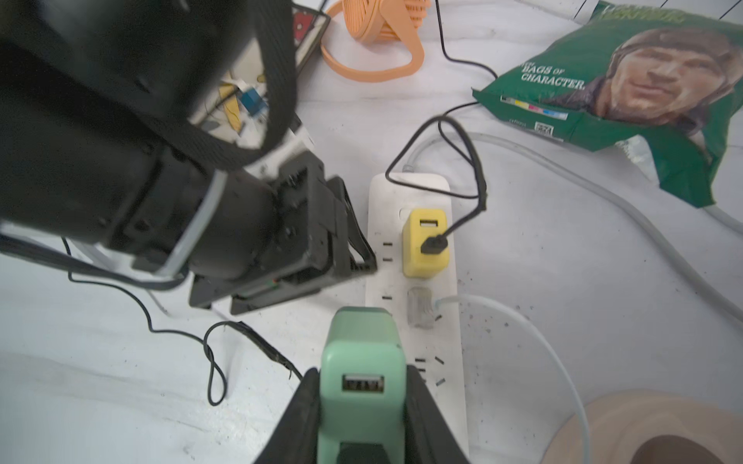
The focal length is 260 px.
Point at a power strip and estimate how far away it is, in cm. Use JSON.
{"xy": [432, 347], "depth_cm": 21.4}
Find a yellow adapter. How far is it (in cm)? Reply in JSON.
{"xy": [427, 221], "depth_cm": 18.7}
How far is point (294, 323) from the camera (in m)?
0.23
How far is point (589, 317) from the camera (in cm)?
22.7
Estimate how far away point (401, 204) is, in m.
0.24
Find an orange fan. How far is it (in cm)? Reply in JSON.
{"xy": [377, 20], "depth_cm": 26.4}
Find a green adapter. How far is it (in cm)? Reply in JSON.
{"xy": [362, 368], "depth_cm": 7.7}
